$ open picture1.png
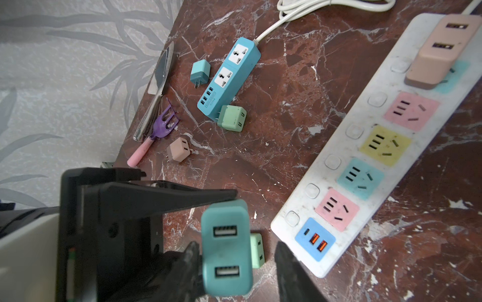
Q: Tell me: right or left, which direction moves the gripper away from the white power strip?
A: left
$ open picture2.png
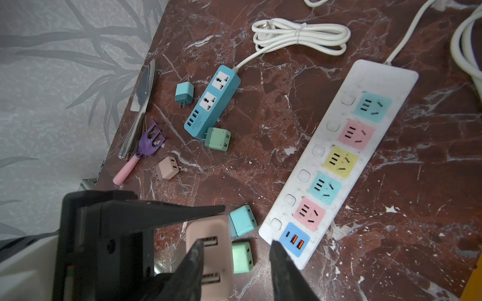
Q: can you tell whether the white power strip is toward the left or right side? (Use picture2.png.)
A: right
